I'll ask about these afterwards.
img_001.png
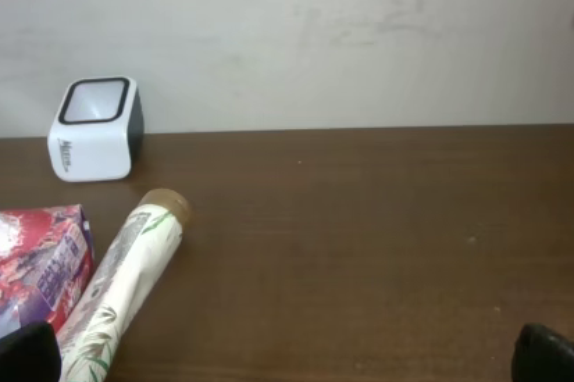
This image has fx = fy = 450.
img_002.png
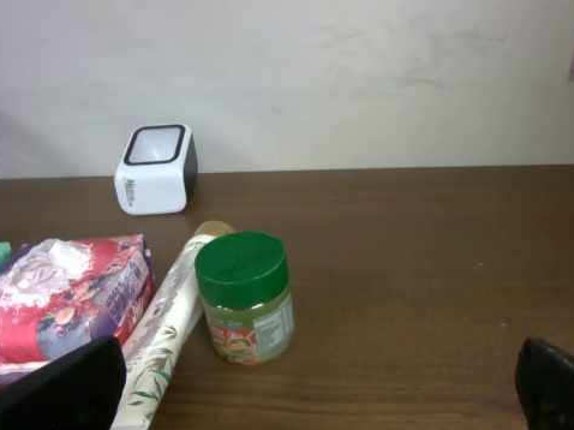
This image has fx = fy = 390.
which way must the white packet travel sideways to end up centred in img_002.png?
right

